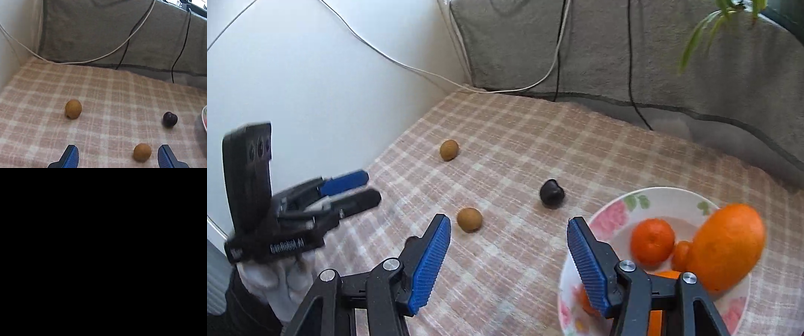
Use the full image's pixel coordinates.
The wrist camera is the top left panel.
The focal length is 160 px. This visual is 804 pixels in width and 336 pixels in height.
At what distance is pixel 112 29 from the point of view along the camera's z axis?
0.36 m

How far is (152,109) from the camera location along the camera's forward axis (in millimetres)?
300

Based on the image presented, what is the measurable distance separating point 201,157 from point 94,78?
26.8cm

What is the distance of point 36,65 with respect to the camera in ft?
1.17

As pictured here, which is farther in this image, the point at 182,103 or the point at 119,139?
the point at 182,103

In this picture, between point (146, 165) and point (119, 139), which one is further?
point (119, 139)

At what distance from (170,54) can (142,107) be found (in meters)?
0.18

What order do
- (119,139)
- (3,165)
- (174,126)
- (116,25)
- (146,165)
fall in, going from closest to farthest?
1. (3,165)
2. (146,165)
3. (119,139)
4. (174,126)
5. (116,25)

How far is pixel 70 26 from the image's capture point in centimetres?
36.0

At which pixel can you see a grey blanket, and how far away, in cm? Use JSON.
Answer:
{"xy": [96, 20], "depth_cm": 35.2}

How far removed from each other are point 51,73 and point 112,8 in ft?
0.65

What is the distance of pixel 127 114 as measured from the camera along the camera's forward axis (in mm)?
276

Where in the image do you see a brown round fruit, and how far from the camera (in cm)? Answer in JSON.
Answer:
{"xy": [142, 152], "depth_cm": 19.7}

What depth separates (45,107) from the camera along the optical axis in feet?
0.85

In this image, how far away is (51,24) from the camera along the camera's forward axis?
14.07 inches

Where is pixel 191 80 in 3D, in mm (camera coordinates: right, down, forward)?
(267, -19, 432)

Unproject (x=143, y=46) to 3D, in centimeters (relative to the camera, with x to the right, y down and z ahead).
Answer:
(9.7, -9.6, 38.4)

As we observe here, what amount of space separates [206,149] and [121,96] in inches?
7.81

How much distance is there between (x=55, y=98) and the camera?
0.28 metres
